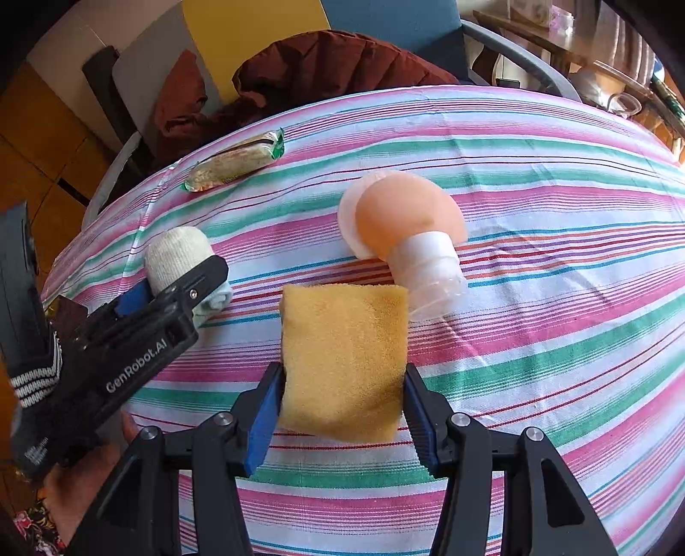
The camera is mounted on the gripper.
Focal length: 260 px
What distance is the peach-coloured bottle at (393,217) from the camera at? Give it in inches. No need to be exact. About 5 inches from the camera.
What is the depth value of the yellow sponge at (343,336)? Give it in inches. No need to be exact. I'd estimate 4 inches.
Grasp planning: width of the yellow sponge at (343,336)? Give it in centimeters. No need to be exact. Maybe 5 centimeters.
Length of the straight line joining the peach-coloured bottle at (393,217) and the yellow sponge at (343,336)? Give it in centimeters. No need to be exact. It's about 6 centimeters.
